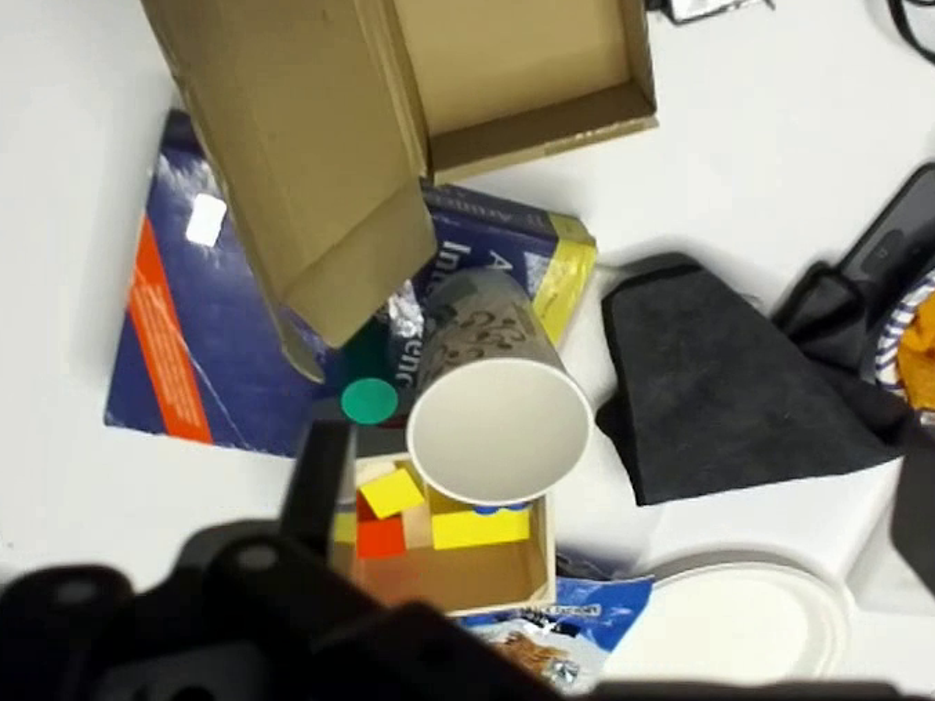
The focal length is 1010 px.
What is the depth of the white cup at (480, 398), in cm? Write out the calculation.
True span: about 11.3 cm
Endpoints: (425, 303), (536, 496)
Apparent span = sqrt((536 - 425)^2 + (496 - 303)^2) = 223 px
Depth = focal length * true span / apparent span = 1010 * 11.3 / 223 = 51.2 cm
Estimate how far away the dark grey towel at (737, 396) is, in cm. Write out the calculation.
True span: about 13.2 cm
Endpoints: (719, 279), (752, 485)
Apparent span = sqrt((752 - 719)^2 + (485 - 279)^2) = 209 px
Depth = focal length * true span / apparent span = 1010 * 13.2 / 209 = 63.8 cm
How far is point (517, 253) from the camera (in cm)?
54.8
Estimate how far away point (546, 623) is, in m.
0.732
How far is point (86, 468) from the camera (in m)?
0.666
